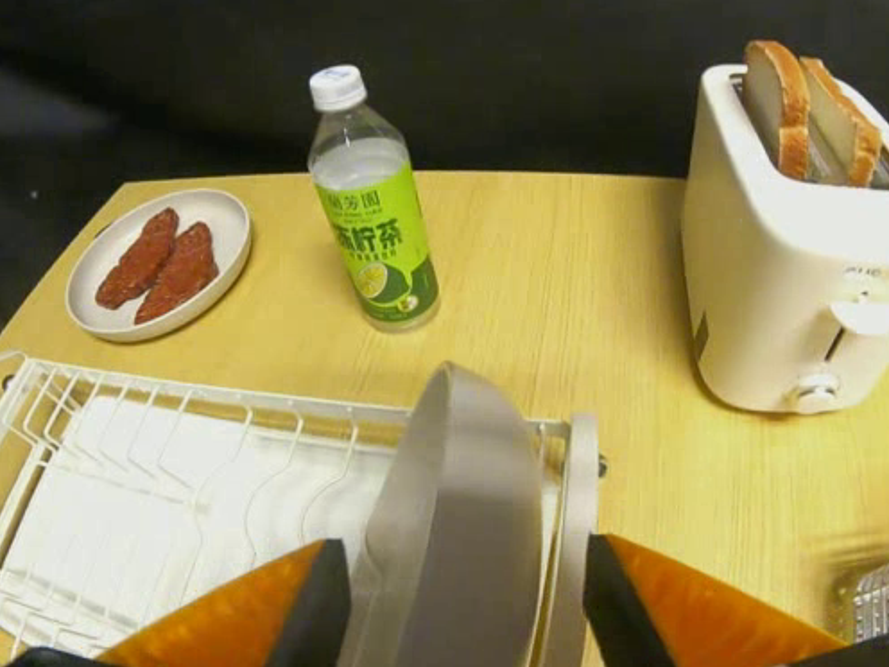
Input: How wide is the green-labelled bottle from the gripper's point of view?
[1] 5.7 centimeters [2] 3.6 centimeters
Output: 1
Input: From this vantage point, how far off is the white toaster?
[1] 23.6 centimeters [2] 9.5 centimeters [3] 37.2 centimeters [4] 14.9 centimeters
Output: 1
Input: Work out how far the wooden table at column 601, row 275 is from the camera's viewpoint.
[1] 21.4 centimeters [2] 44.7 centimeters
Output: 2
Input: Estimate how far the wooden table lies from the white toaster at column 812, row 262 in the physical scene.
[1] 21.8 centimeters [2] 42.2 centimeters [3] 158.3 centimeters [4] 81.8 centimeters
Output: 1
